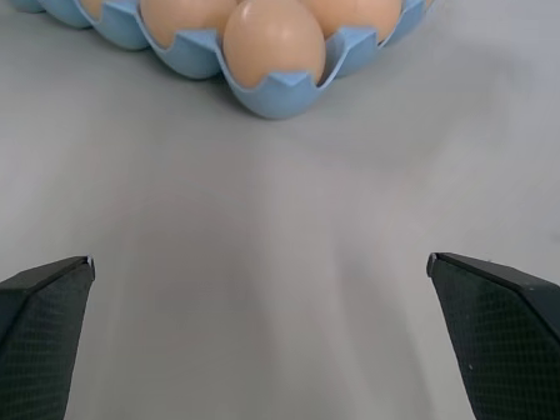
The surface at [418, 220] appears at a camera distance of 6.8in.
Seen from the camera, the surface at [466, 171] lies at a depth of 7.7in.
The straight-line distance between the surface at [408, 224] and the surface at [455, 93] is 3.9in.
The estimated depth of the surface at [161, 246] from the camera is 6.2in.
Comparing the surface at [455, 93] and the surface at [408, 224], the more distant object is the surface at [455, 93].
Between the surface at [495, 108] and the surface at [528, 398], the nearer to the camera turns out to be the surface at [528, 398].
